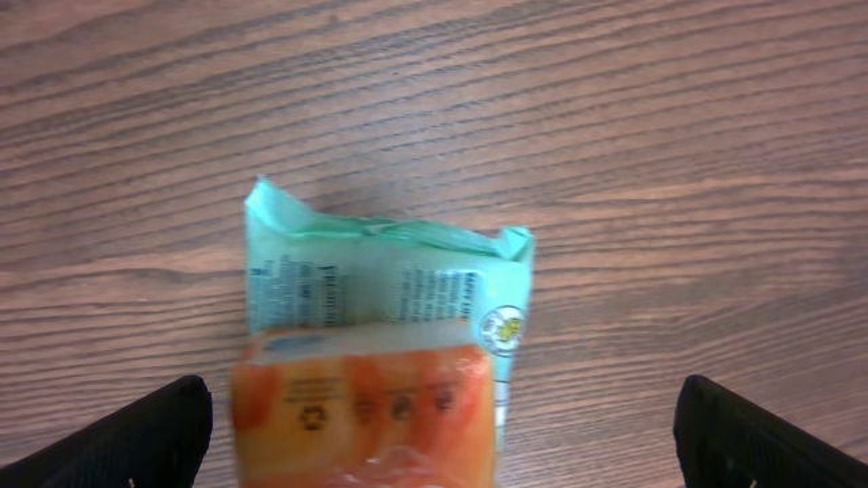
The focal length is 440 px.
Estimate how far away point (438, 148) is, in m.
0.219
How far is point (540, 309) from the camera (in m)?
0.230
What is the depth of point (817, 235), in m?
0.252
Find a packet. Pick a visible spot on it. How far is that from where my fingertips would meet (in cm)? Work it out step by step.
Where the fingertips would meet: pixel (430, 400), depth ≈ 9.5 cm
Packet: pixel (342, 270), depth ≈ 10.7 cm
Forward = object depth - fingertip depth = 10.7 - 9.5 = 1.2 cm
Right of the fingertips ≈ -2.1 cm
Down from the fingertips ≈ -2.8 cm
Straight-line distance = √(forward² + right² + down²) = √(1.2² + (-2.1)² + (-2.8)²) = 3.7 cm
